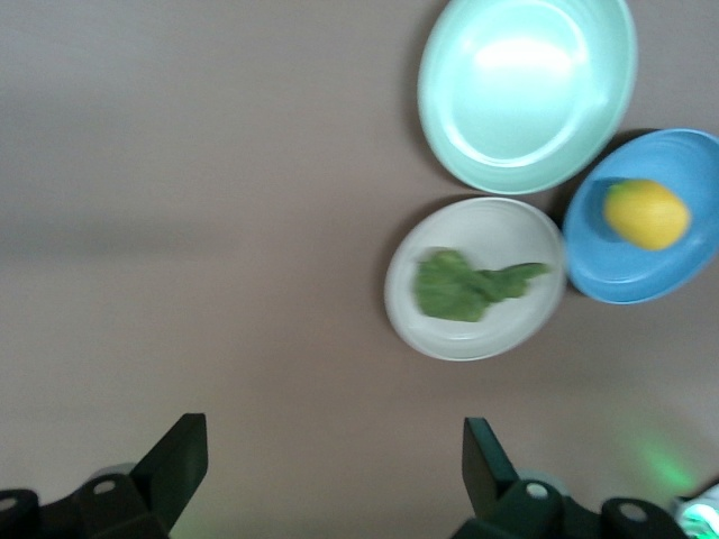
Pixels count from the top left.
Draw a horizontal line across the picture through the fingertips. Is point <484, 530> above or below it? below
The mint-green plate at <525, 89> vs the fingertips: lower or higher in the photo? higher
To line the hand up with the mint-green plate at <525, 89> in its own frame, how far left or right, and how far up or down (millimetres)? right 162; up 214
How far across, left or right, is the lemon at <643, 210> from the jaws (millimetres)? right 284
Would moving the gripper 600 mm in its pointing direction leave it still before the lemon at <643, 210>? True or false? false
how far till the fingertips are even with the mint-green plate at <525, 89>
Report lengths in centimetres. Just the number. 26.2
